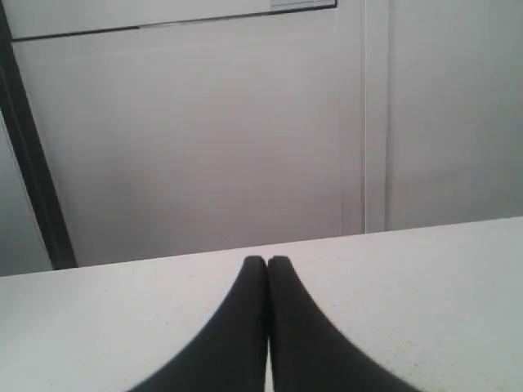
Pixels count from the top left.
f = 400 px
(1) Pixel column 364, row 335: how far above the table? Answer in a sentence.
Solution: Its height is 0.000 metres.
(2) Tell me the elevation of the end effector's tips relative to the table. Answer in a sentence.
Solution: The drop is 0.270 metres.
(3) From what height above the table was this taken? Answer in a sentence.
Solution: The camera is at 0.341 metres.
